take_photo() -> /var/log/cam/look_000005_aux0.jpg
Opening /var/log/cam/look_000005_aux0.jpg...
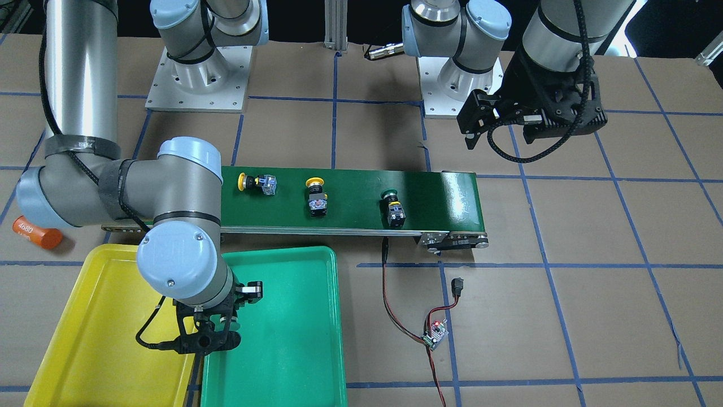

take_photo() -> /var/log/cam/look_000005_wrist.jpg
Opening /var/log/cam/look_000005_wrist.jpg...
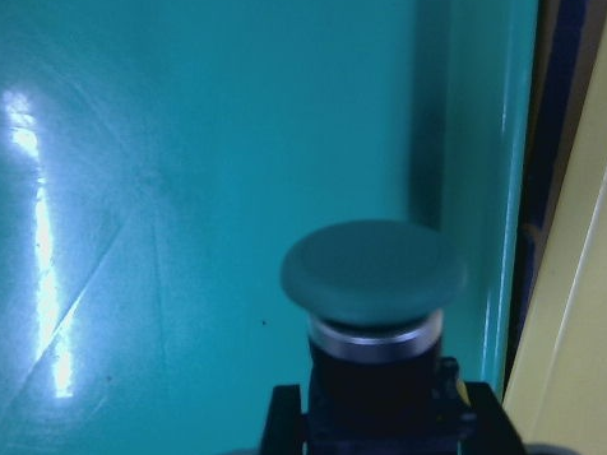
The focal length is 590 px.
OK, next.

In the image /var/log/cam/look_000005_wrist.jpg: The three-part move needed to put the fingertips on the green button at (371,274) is 4 millimeters left, 45 millimeters up and 21 millimeters back.
